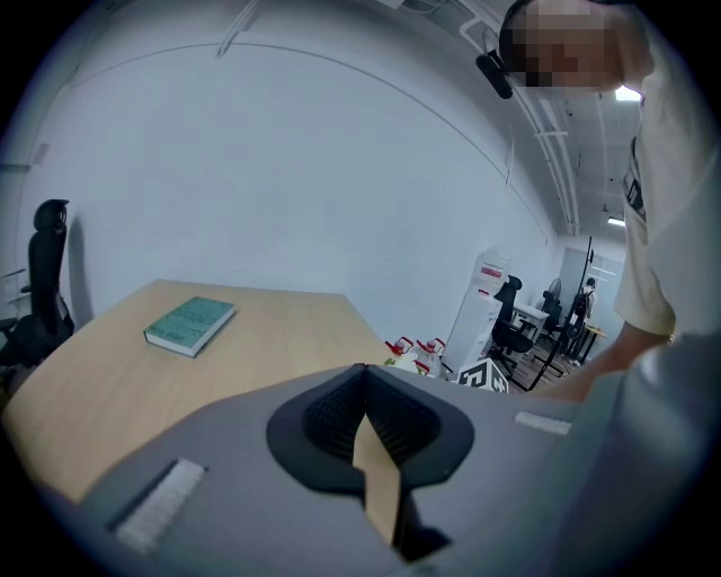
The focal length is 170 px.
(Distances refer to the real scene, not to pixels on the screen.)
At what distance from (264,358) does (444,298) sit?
4.524 ft

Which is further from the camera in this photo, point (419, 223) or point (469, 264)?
point (469, 264)

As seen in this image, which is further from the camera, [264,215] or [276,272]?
[276,272]

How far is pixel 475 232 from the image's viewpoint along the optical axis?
129.2 cm

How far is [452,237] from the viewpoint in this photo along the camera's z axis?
1193 mm

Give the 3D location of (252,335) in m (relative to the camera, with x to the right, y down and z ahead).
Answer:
(-0.313, 0.142, 0.430)

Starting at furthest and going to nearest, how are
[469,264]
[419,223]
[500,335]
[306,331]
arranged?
[500,335] > [469,264] > [419,223] > [306,331]

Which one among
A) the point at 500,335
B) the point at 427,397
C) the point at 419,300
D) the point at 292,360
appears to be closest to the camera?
the point at 427,397

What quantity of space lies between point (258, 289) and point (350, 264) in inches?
19.72

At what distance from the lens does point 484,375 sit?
18.9 cm

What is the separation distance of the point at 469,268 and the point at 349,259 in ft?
3.73

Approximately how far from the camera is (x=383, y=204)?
35.74 inches

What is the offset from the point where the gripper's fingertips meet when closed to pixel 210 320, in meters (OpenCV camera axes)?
(-0.431, 0.043, 0.267)

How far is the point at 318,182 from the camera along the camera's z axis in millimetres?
744

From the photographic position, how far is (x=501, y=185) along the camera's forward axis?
1275 mm

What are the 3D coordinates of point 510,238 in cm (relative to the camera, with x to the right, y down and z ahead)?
(173.5, -55.7, 157.5)

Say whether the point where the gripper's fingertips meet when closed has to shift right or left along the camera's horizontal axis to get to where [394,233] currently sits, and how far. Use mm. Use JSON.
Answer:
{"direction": "right", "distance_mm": 190}

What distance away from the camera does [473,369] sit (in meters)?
0.22

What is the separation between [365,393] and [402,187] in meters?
1.08

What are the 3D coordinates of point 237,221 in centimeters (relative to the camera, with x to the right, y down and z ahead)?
(-57.9, -30.0, 65.9)

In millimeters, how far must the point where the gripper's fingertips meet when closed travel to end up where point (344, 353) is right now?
383

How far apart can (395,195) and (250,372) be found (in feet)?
3.41

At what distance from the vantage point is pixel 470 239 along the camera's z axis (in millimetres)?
1285

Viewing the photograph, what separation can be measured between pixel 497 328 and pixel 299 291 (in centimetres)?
206.3

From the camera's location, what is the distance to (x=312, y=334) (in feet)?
1.70

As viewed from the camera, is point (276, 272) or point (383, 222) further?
point (383, 222)

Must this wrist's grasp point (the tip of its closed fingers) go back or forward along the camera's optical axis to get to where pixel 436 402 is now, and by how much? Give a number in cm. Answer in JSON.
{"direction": "back", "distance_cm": 5.3}
